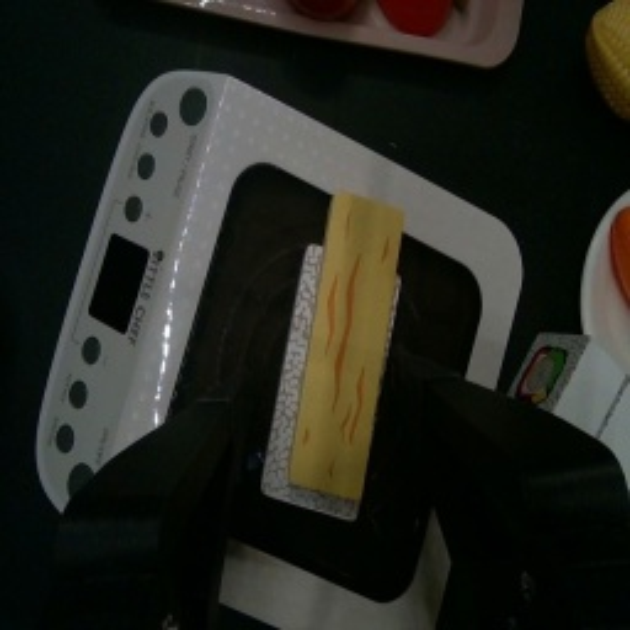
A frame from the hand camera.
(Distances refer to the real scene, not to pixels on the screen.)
A straight line from pixel <8, 417> to pixel <111, 70> would be 126 millimetres long.
Pixel <515, 107> has a depth from the camera of 187 millimetres.
Going straight from pixel <515, 107> to pixel <45, 308> covers 232 millimetres.
The camera is separated from pixel <562, 72> by 189 millimetres.
